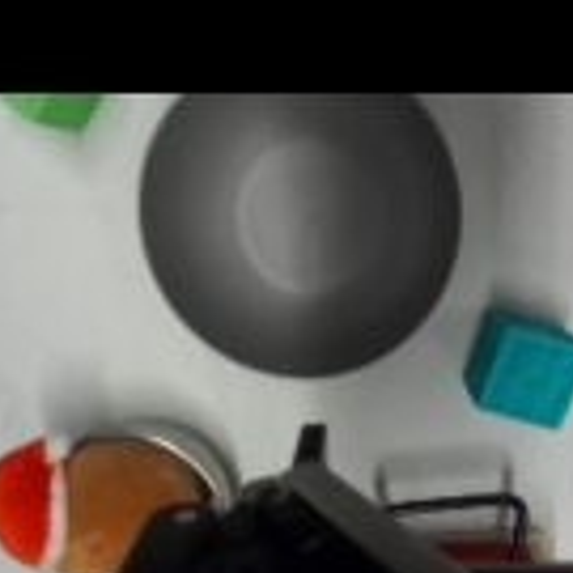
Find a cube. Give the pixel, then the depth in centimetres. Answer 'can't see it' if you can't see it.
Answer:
(528,367), 28 centimeters
